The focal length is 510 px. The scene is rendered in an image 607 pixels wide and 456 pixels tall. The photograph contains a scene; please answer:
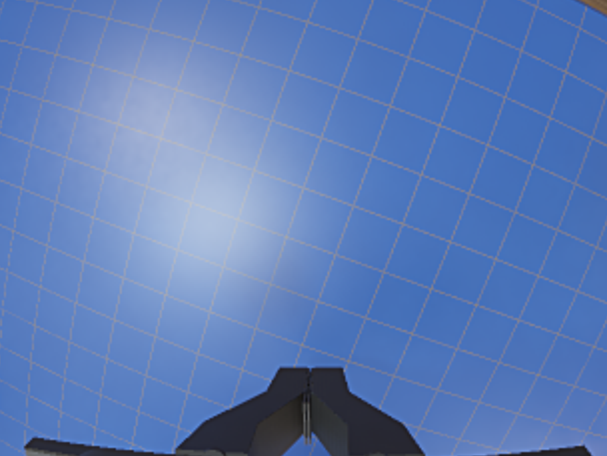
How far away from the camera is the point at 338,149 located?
161mm

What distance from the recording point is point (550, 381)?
0.547ft

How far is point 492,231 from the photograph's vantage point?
16.0 cm

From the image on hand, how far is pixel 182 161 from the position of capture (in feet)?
0.546

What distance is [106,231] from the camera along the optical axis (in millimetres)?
173

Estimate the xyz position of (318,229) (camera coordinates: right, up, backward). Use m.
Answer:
(0.005, 0.000, -0.166)

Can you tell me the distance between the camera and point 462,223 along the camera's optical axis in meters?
0.161

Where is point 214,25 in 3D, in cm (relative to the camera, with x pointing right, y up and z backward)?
(-3.0, 6.7, -15.8)

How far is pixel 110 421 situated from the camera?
7.34 inches

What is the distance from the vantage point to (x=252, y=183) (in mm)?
165

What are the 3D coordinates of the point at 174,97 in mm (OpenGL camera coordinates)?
(-43, 43, -163)

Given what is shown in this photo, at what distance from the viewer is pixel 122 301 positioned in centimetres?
17.7
